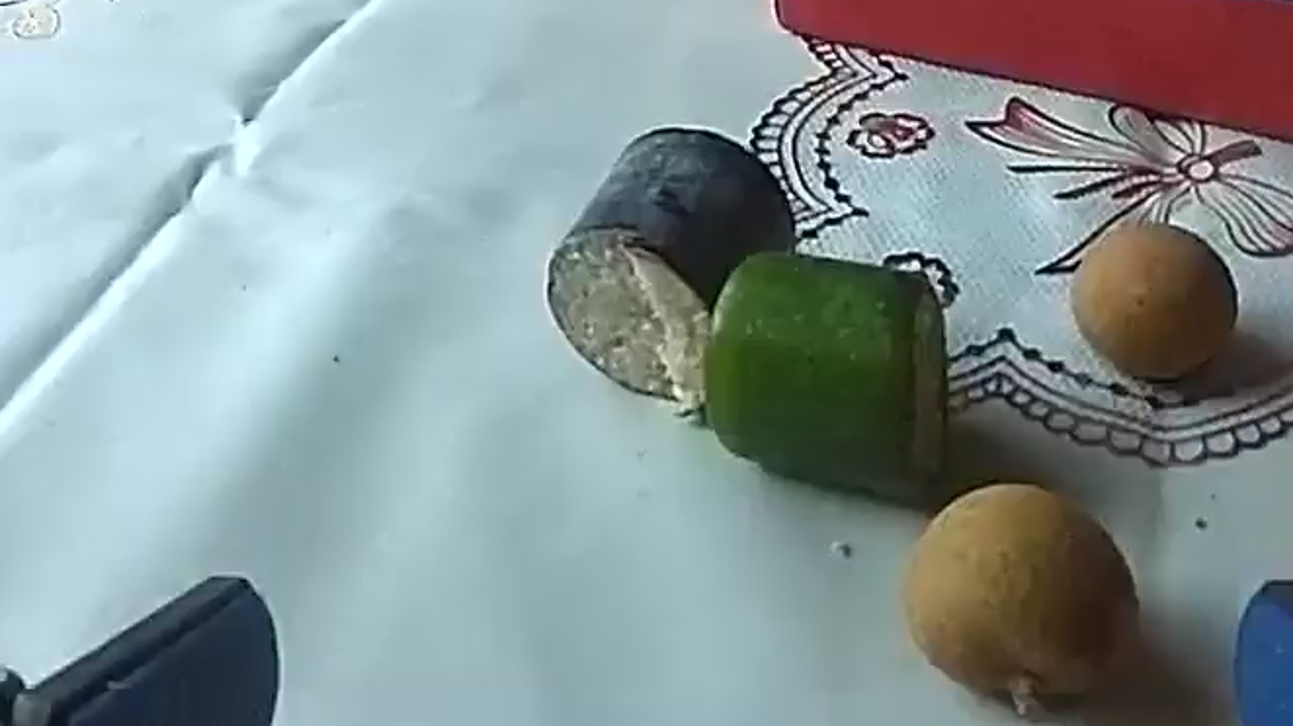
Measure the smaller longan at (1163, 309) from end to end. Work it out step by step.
Actual size ~ 2.7 cm
Opposite edges: (1096, 242), (1212, 358)
Apparent size = sqrt((1212 - 1096)**2 + (358 - 242)**2) = 164 px
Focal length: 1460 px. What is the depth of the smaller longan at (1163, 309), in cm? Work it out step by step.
Distance = focal length * actual size / apparent size = 1460 * 2.7 / 164 = 24.0 cm
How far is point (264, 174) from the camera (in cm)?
30.6
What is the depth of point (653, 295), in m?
0.23
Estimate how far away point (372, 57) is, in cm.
35.0
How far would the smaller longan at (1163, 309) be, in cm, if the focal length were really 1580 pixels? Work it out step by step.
Distance = focal length * actual size / apparent size = 1580 * 2.7 / 164 = 26.0 cm
